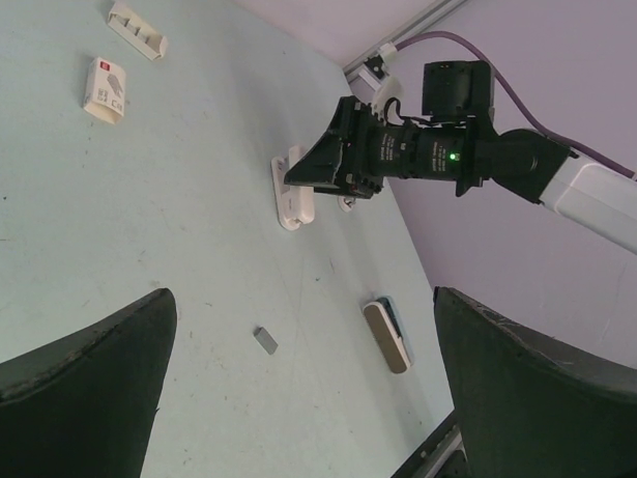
depth at pixel column 302, row 222 = 54.7 centimeters.
pixel column 65, row 96 distance from lens = 37.5 centimeters.
pixel column 594, row 456 z-depth = 6.7 centimeters.
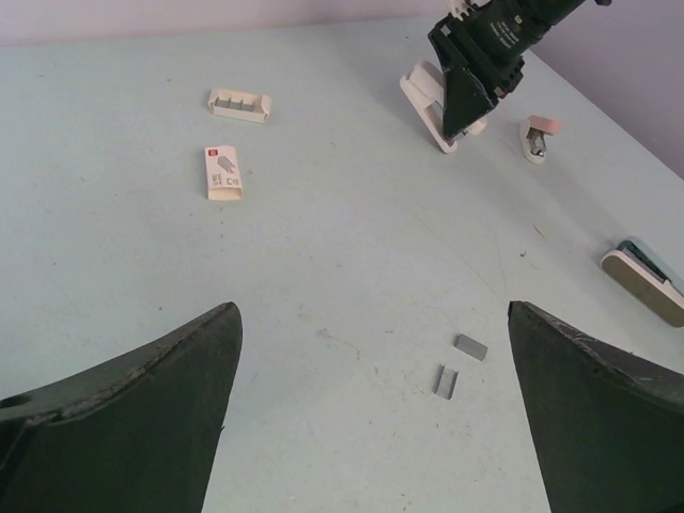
depth at pixel column 518, row 453 = 34.5 centimeters.
pixel column 509, row 172 distance from lens = 55.5 centimeters.
pixel column 84, row 193 z-depth = 41.4 centimeters.
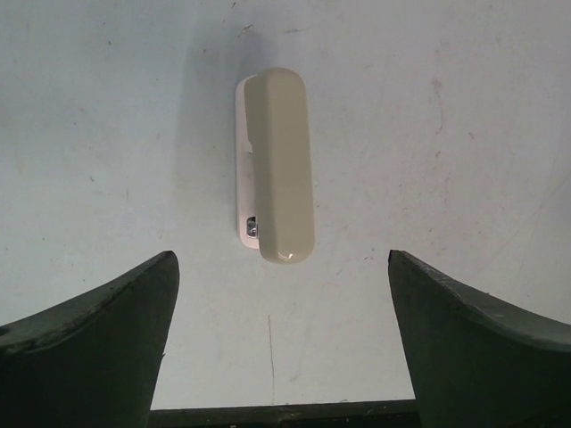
depth at pixel column 462, row 141 = 31.1 centimeters.
pixel column 77, row 329 distance from lens = 7.9 centimeters.
pixel column 492, row 361 z-depth = 7.5 centimeters.
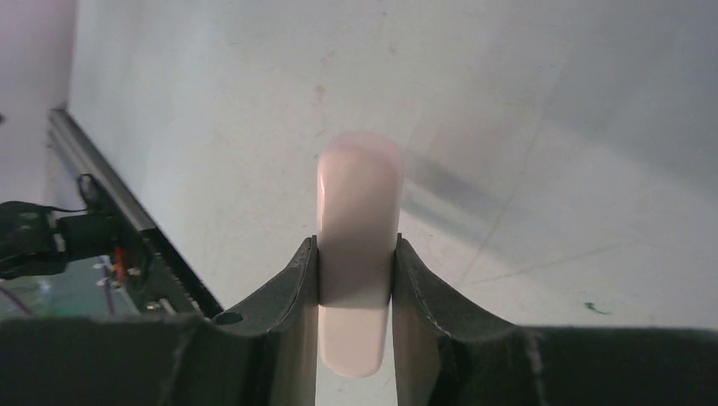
depth at pixel column 566, row 244 = 20.4 centimeters.
pixel column 248, row 216 distance from lens = 36.4 centimeters.
pixel column 233, row 152 z-depth = 36.6 centimeters.
